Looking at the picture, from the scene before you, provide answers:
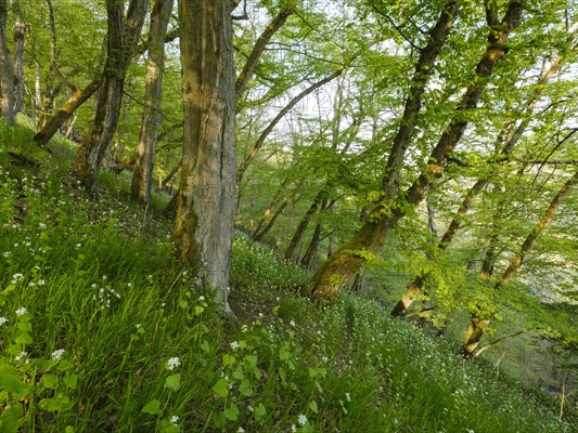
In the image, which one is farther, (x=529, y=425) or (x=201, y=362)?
(x=529, y=425)

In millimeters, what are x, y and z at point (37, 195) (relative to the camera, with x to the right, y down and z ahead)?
(-3687, -309, 4179)

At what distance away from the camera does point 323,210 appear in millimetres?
13392

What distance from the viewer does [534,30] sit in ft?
23.8

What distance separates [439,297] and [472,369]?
2.99 metres

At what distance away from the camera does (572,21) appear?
9.31 meters

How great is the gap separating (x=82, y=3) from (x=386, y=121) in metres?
14.3

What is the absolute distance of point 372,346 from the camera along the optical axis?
5.20 metres

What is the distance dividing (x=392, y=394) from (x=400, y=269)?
9.79ft

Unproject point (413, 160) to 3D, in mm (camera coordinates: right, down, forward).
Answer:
(3090, -1382, 7111)

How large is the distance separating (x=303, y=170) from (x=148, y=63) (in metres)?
5.03

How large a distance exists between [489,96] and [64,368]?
8.11m

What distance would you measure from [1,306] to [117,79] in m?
4.94

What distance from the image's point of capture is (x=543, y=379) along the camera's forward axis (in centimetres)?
3171

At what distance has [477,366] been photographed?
10.5 m

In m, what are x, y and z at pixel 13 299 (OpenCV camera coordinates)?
(-2.08, 0.63, 2.15)

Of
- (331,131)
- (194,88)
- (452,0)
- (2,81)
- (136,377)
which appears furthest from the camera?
(331,131)

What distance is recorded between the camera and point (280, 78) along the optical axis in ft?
31.1

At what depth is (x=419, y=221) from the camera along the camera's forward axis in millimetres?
7045

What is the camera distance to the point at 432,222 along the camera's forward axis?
12.9 metres

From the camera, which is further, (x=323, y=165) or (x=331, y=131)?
(x=331, y=131)

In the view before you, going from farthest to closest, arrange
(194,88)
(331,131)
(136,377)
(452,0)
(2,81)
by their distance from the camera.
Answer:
1. (331,131)
2. (2,81)
3. (452,0)
4. (194,88)
5. (136,377)

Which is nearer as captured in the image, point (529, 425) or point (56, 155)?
point (529, 425)
